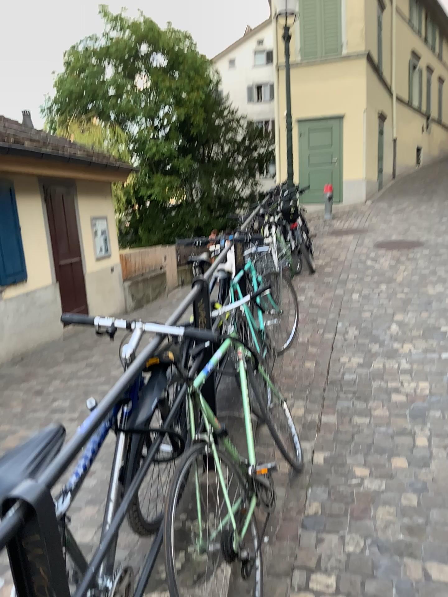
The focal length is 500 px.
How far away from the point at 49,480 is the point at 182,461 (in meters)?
0.83

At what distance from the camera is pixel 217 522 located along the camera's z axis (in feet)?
6.82

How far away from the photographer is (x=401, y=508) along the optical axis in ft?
7.17

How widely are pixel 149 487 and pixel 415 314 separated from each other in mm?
3238

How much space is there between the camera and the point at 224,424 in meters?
2.84

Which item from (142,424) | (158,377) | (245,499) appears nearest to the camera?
(142,424)

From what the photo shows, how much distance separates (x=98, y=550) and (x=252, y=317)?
7.21 ft

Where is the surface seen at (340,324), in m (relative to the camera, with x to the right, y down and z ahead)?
(1.05, 0.25, 4.49)

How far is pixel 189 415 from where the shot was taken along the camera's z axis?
2.12m

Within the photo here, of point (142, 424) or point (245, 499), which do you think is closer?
point (142, 424)

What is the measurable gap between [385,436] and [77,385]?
323 cm

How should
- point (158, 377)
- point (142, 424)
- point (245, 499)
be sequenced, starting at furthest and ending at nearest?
point (245, 499) → point (158, 377) → point (142, 424)

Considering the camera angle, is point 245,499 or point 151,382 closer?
point 151,382

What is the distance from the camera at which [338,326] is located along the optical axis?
14.6ft

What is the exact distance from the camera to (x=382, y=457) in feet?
8.36

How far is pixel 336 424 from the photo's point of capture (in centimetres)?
289

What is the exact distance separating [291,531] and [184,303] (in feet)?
3.53

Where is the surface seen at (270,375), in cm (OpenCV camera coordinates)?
(33, 57, 361)

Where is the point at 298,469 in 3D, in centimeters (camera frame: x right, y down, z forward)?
(37, 86, 248)

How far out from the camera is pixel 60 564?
92cm

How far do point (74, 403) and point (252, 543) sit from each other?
9.06 ft

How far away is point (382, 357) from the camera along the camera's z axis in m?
3.73
